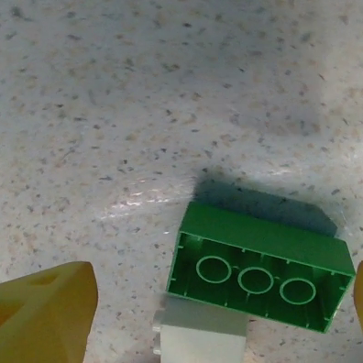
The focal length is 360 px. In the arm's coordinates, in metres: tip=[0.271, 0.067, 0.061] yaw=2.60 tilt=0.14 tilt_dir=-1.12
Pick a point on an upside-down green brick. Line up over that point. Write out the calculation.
Upside-down green brick: pixel (259, 267)
Where the gripper would land: (239, 185)
Error right in the picture ≈ 0.008 m
Error up in the picture ≈ -0.022 m
Picture right, in the arm's axes = (cos(yaw), sin(yaw)) = (cos(2.60), sin(2.60)) = (-0.857, 0.516)
Picture up, in the arm's axes = (-sin(yaw), cos(yaw)) = (-0.516, -0.857)
Move = error right × picture right + error up × picture up = 0.008 × (-0.857, 0.516) + (-0.022) × (-0.516, -0.857) = (0.004, 0.023) m
Target = tip + move = (0.271, 0.067) + (0.004, 0.023) = (0.275, 0.090) m
Length of the move = √(0.004² + 0.023²) = 0.023 m
Lined up before moving (within 0.02 m)? 0.023 ≥ 0.02, so no
